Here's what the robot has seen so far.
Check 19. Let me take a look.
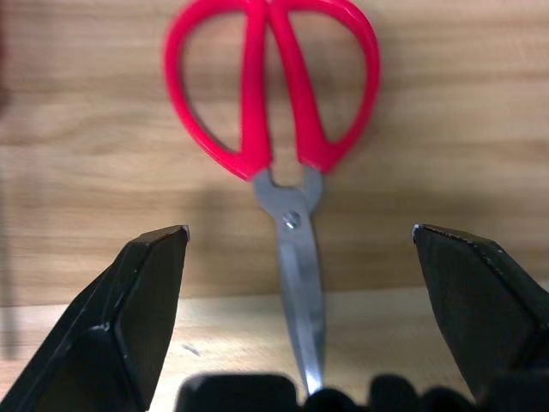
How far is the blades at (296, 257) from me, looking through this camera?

approx. 12.2 centimetres

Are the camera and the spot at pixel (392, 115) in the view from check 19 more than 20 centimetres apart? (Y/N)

N

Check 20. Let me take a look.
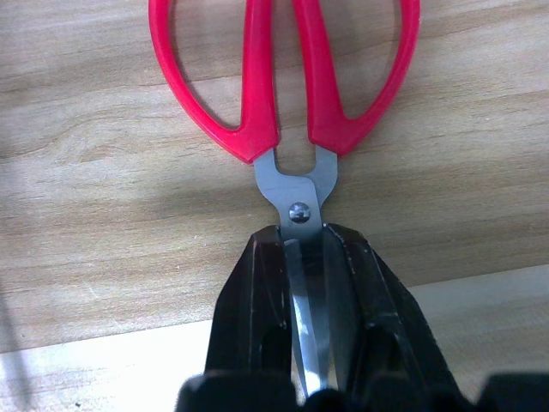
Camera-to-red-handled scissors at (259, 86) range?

approx. 10.8 centimetres

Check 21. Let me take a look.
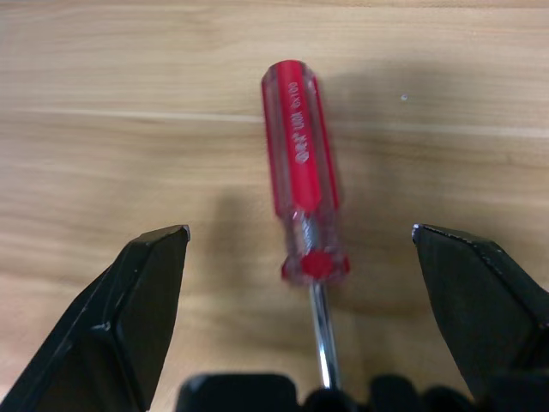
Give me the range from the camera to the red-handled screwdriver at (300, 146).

approx. 12.3 centimetres

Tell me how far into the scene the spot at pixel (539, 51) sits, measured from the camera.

approx. 14.6 centimetres

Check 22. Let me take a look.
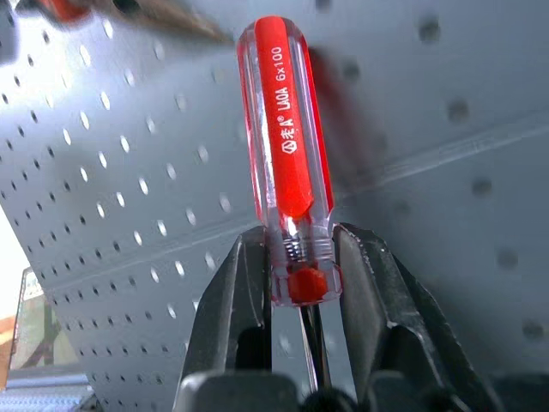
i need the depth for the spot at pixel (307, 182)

approx. 9.6 centimetres

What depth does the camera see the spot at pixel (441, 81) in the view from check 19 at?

approx. 14.1 centimetres

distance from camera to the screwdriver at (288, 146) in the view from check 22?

approx. 9.8 centimetres

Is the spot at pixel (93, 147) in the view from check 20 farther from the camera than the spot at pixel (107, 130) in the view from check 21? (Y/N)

N

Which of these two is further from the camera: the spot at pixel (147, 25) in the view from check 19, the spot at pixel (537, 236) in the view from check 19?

the spot at pixel (147, 25) in the view from check 19

